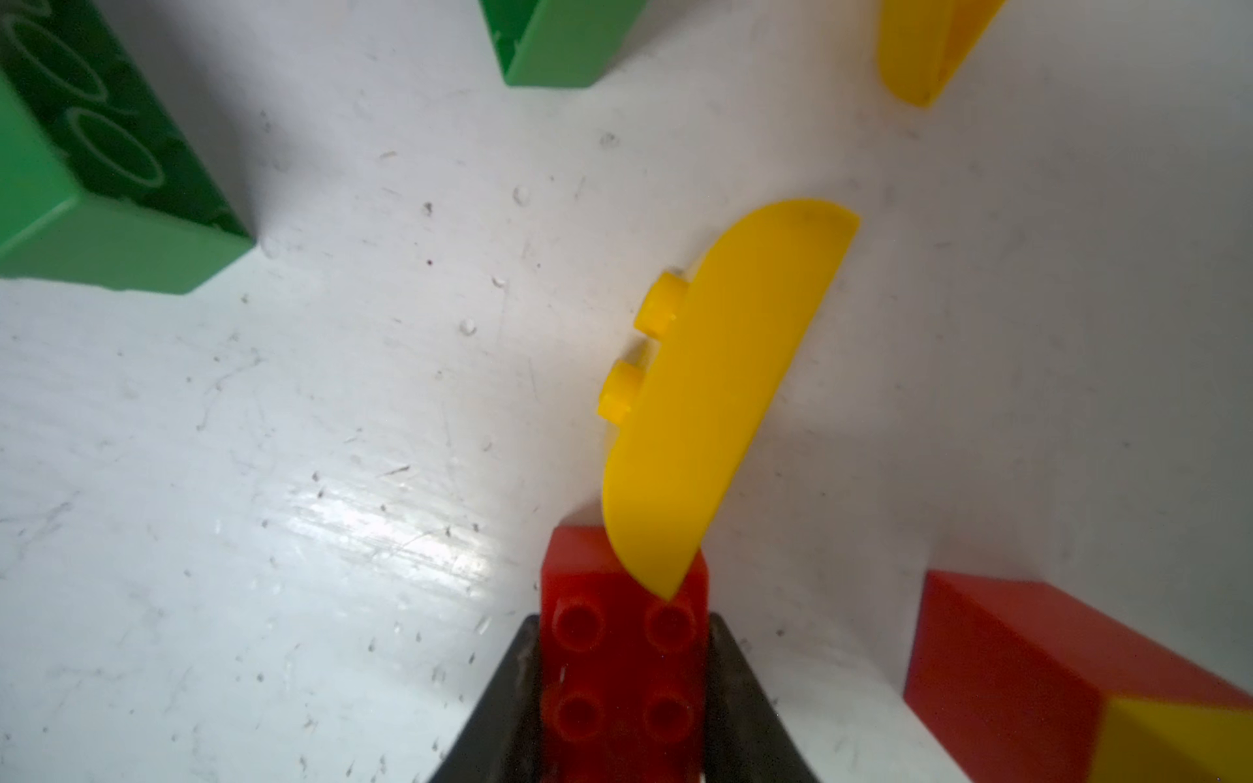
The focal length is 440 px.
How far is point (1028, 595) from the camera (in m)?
0.100
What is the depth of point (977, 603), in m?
0.093
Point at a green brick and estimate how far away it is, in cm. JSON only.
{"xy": [115, 210], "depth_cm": 6.7}
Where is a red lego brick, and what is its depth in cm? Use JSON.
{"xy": [624, 645], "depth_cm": 8.0}
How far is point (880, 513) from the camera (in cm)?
10.5
